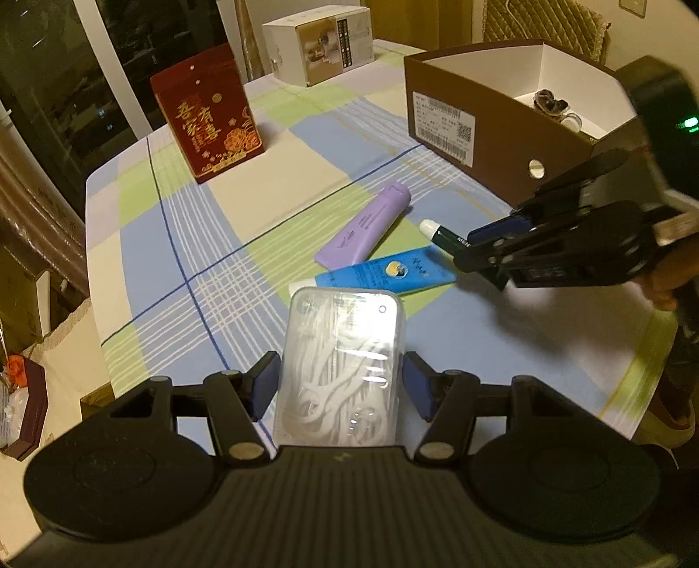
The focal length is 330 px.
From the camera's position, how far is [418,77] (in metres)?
0.32

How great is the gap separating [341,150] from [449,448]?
401mm

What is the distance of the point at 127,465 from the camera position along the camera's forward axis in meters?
0.05

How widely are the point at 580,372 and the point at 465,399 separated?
0.671ft

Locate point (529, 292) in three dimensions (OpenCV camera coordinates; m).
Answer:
(0.162, 0.009, 0.255)

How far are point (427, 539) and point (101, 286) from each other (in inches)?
16.82

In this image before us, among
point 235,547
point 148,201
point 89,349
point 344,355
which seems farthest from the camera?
point 89,349

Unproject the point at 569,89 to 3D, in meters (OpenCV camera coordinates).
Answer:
(0.399, -0.343, 0.404)

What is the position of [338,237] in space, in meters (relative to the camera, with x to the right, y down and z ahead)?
(-0.006, -0.042, 0.303)

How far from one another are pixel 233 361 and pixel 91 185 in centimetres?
52.5

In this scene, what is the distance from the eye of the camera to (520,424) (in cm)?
6.5

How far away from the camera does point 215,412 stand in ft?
0.25

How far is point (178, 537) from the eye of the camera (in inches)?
1.36

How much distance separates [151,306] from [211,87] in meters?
0.26

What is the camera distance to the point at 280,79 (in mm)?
579

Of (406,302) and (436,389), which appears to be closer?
(436,389)

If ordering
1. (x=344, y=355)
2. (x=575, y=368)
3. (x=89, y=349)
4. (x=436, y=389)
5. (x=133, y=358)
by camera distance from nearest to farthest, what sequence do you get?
(x=436, y=389) < (x=344, y=355) < (x=575, y=368) < (x=133, y=358) < (x=89, y=349)

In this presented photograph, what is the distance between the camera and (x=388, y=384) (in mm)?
134

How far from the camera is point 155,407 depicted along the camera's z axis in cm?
7.2

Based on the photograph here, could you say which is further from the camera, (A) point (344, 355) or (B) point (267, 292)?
(B) point (267, 292)

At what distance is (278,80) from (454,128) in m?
0.45

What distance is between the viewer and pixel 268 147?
1.416ft

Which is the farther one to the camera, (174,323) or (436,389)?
(174,323)
